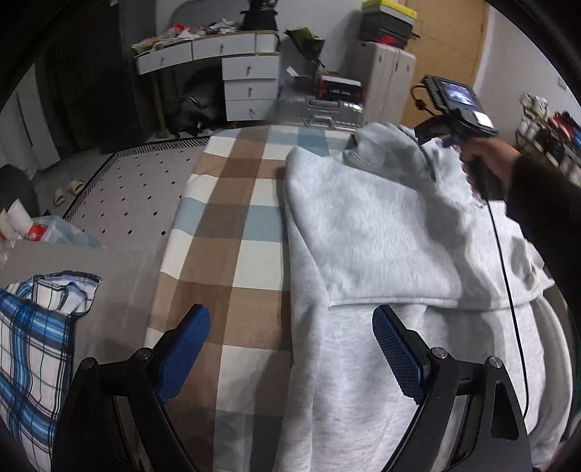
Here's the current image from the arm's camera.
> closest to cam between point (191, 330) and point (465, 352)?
Point (191, 330).
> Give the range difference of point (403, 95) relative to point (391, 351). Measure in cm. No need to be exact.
89 cm.
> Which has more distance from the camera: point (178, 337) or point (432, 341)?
Point (432, 341).
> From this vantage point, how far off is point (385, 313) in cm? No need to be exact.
10 cm.
